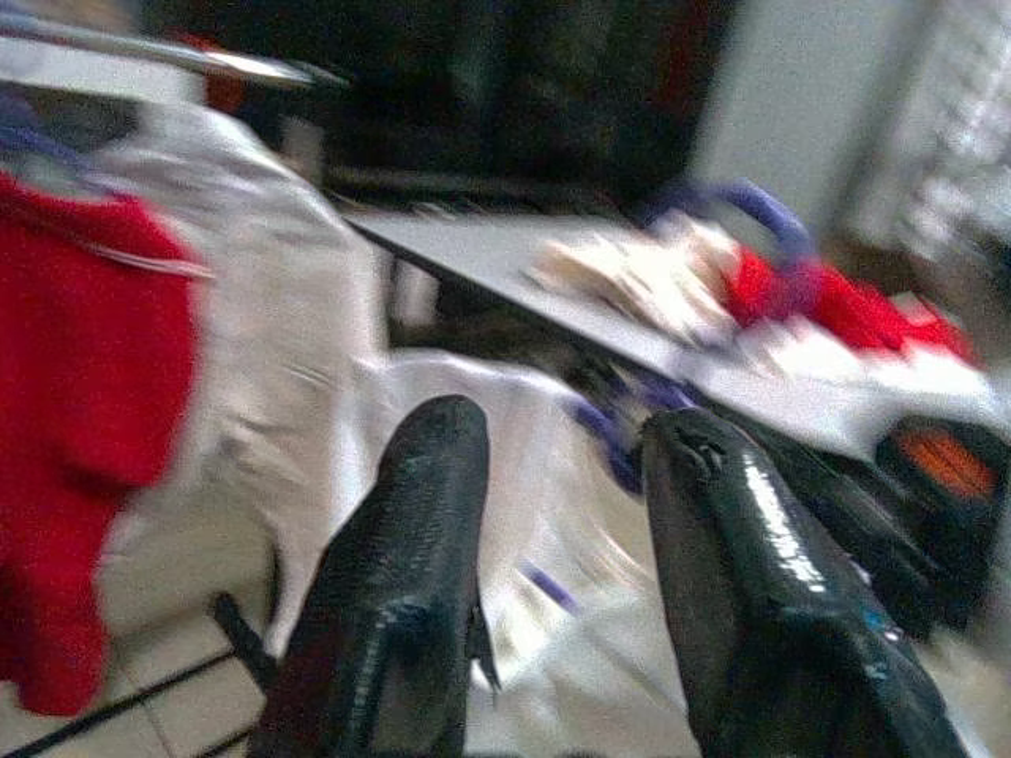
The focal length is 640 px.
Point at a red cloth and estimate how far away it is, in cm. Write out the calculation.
Location: (858, 315)
Edge pixels: (845, 342), (857, 283)
Apparent span = sqrt((857 - 845)^2 + (342 - 283)^2) = 60 px
Real span ≈ 8.2 cm
Distance = focal length * real span / apparent span = 640 * 8.2 / 60 = 87.5 cm
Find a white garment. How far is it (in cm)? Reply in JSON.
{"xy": [289, 308], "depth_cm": 62.6}
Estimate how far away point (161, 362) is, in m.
0.57
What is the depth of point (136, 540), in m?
0.70
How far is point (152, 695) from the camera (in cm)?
92.5
